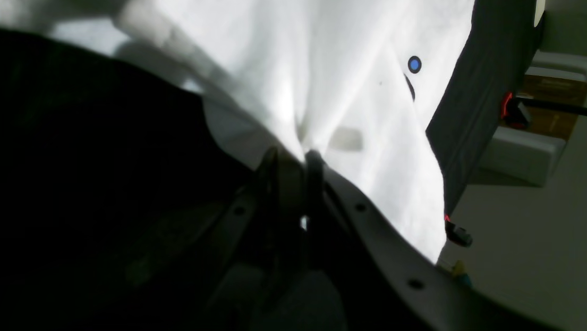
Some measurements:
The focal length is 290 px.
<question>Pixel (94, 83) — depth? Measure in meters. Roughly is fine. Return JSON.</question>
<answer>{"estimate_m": 0.10}</answer>
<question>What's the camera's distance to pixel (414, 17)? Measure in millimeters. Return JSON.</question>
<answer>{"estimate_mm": 184}</answer>
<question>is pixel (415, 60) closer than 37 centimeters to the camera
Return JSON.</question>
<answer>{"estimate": true}</answer>
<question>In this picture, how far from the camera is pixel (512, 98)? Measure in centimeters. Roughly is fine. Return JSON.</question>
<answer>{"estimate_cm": 51}</answer>
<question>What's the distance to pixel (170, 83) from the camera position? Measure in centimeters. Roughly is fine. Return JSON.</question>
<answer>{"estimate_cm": 11}</answer>
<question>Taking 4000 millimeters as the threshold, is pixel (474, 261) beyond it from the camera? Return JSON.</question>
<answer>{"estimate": false}</answer>
